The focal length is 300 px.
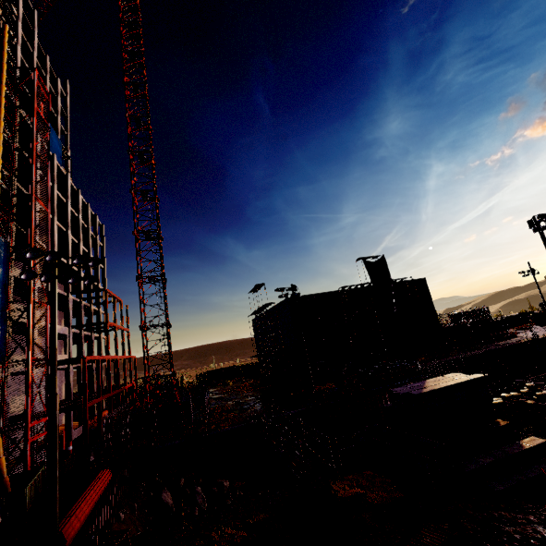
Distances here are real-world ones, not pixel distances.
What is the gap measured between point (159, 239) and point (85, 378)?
48.0ft

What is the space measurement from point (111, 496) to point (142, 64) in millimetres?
44538

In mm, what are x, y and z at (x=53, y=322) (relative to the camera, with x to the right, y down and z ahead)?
(-8982, 2022, 12023)

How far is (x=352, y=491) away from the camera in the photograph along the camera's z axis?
11.7 m

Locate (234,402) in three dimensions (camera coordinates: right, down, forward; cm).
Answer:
(-472, 1562, 3616)

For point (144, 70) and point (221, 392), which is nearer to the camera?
point (144, 70)

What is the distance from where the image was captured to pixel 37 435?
19.5 m

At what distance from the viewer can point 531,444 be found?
11559 millimetres

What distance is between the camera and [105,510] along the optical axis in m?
15.8

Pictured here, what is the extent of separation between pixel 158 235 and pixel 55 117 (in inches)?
1388

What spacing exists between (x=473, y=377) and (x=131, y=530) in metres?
20.3

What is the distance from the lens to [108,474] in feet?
57.3

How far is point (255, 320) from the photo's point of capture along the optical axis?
64.2 meters

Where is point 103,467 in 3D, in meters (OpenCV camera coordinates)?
(-11.63, 13.37, 20.53)

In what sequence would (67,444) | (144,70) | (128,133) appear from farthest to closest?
(144,70), (128,133), (67,444)

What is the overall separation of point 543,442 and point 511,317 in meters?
64.1

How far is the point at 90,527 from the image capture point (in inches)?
532

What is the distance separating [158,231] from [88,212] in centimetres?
2137

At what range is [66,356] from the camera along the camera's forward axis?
32.3 metres

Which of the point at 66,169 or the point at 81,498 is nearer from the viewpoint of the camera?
the point at 81,498

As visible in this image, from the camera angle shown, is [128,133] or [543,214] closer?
[543,214]

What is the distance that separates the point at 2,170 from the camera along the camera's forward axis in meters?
21.8

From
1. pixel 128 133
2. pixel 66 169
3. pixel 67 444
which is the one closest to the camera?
pixel 67 444
